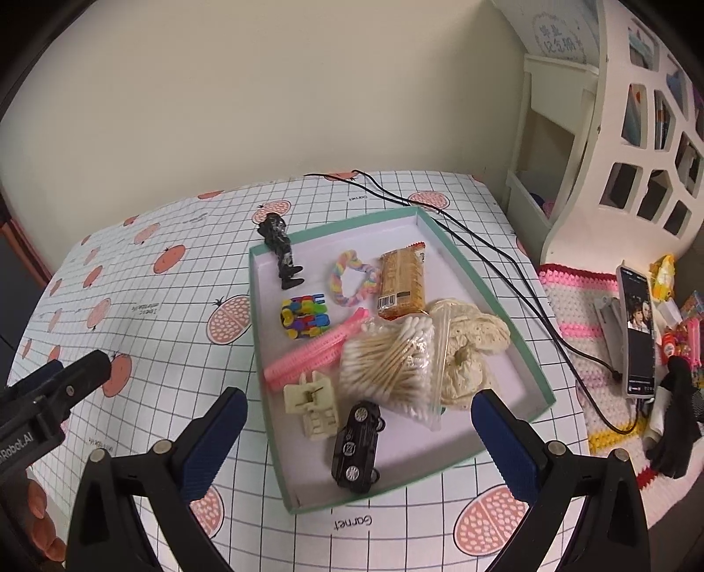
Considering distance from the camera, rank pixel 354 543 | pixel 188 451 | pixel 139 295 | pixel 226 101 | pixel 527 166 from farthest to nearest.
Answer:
pixel 527 166
pixel 226 101
pixel 139 295
pixel 354 543
pixel 188 451

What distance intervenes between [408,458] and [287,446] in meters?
0.100

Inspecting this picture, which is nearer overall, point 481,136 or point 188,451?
point 188,451

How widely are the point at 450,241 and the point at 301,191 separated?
11.46 inches

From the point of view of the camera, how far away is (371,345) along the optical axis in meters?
0.211

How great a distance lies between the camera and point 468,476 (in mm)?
175

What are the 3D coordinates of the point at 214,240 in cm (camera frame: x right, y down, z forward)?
(-23.1, -11.4, 38.6)

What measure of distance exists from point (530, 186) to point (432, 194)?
281 millimetres

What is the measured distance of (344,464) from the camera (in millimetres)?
167

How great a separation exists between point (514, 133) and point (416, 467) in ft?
1.960

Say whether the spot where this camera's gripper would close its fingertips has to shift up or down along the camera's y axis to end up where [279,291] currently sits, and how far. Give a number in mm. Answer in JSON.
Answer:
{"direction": "up", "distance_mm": 58}

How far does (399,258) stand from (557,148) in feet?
1.648

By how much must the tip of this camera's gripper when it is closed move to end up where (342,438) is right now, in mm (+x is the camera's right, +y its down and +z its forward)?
(-12, 57, 53)

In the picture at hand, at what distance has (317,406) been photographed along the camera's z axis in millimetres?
180

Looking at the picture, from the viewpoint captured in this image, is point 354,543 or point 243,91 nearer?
point 354,543

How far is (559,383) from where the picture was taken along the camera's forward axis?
210mm

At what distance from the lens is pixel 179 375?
0.247 m

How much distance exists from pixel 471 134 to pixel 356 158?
24.3 cm

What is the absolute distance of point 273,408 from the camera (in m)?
0.220

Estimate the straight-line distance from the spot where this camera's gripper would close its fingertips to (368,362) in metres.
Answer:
0.076

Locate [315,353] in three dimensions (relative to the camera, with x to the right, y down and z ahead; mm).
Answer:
(-35, 36, 224)

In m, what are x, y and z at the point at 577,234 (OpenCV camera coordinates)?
(0.282, -0.097, 0.250)

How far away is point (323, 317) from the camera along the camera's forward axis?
0.240 meters

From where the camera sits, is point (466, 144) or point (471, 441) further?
point (466, 144)

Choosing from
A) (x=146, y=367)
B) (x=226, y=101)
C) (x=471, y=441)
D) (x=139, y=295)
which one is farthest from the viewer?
(x=226, y=101)

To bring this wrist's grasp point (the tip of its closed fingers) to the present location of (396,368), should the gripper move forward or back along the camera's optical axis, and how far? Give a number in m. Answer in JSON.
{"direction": "forward", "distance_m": 0.064}

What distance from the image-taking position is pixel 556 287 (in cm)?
28.2
